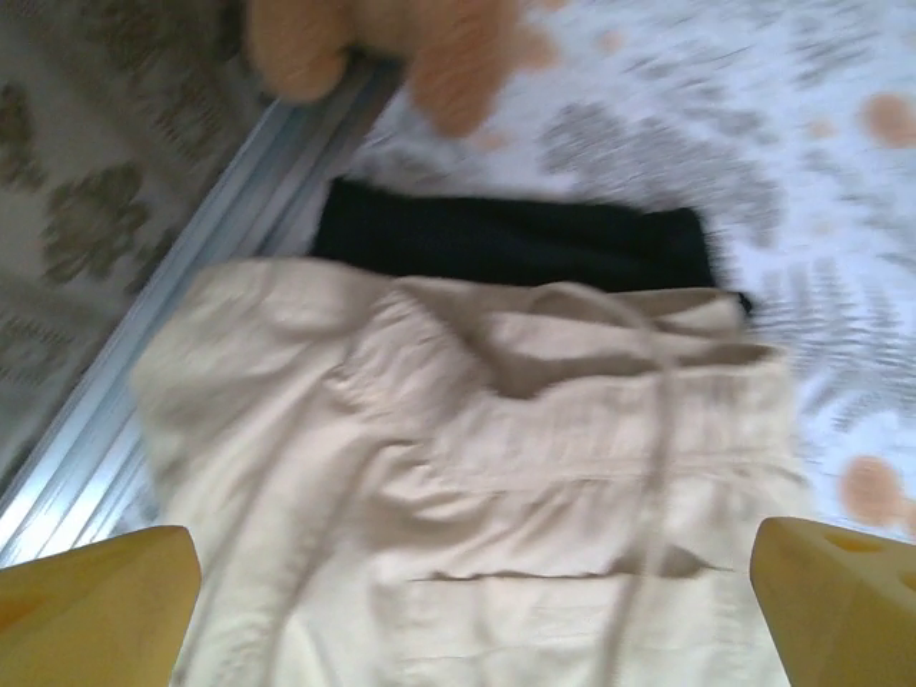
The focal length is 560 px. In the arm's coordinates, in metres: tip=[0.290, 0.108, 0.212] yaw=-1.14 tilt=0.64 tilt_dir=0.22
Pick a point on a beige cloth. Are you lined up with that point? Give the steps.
Beige cloth: pixel (473, 431)
Going straight down, the gripper lands at: (423, 488)
Offset right in the image: about 0.017 m
Offset up in the image: about 0.021 m
Image right, in the arm's axes = (cos(yaw), sin(yaw)) = (cos(-1.14), sin(-1.14)) = (0.418, -0.909)
Image up, in the arm's axes = (-sin(yaw), cos(yaw)) = (0.909, 0.418)
Move = offset right * image right + offset up * image up = 0.017 * (0.418, -0.909) + 0.021 * (0.909, 0.418) = (0.026, -0.007) m
Target = tip + move = (0.290, 0.108) + (0.026, -0.007) = (0.316, 0.101) m
Distance to move = sqrt(0.026^2 + (-0.007)^2) = 0.027 m
Lined up (within 0.02 m)? 0.027 >= 0.02, so no
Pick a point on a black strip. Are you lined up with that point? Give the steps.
Black strip: pixel (515, 236)
Going straight down, the gripper lands at: (423, 488)
Offset right in the image: about 0.053 m
Offset up in the image: about 0.122 m
Image right, in the arm's axes = (cos(yaw), sin(yaw)) = (cos(-1.14), sin(-1.14)) = (0.418, -0.909)
Image up, in the arm's axes = (-sin(yaw), cos(yaw)) = (0.909, 0.418)
Move = offset right * image right + offset up * image up = 0.053 * (0.418, -0.909) + 0.122 * (0.909, 0.418) = (0.133, 0.003) m
Target = tip + move = (0.290, 0.108) + (0.133, 0.003) = (0.423, 0.111) m
Distance to move = sqrt(0.133^2 + 0.003^2) = 0.133 m
Lined up (within 0.02 m)? 0.133 >= 0.02, so no
